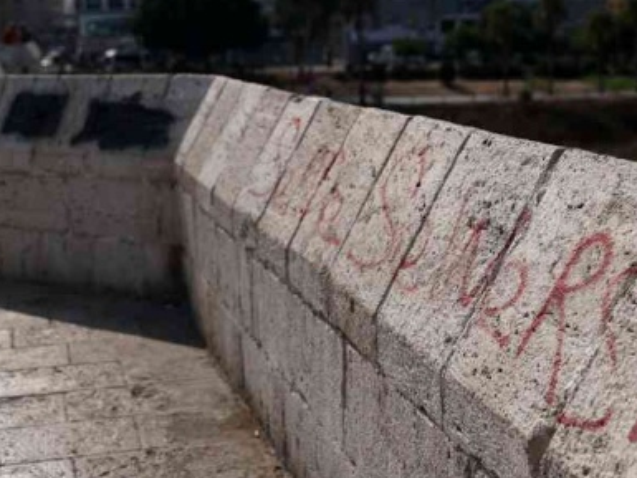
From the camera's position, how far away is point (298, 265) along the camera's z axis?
3359mm

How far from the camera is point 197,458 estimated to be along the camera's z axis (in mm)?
3946

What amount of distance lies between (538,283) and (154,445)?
2288 mm

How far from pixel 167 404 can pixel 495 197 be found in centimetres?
242

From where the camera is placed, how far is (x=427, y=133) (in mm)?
2899

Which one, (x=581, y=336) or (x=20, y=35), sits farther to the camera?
(x=20, y=35)

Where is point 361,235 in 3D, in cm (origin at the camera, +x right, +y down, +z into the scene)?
(11, -1, 299)

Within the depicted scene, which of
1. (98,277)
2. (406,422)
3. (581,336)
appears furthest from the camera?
(98,277)

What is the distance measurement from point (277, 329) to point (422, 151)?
1103 mm

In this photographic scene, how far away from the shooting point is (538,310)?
2.07m

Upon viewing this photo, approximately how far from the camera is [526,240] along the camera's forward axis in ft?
7.25

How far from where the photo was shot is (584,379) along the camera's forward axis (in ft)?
6.09

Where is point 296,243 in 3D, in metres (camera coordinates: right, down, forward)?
(-0.06, 0.01, 3.41)

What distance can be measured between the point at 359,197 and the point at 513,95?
5235cm

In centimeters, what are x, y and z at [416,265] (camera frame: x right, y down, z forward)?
(22, 6, 262)

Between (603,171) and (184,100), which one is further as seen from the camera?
(184,100)

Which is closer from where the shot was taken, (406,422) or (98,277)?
(406,422)

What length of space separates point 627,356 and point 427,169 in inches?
43.3

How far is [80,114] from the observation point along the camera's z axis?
20.1 ft

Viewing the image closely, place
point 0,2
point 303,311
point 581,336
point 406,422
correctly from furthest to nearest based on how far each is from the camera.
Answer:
1. point 0,2
2. point 303,311
3. point 406,422
4. point 581,336

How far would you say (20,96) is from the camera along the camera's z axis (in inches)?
258

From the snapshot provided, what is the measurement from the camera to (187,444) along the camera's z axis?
409 cm

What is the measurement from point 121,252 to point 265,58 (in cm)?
7467
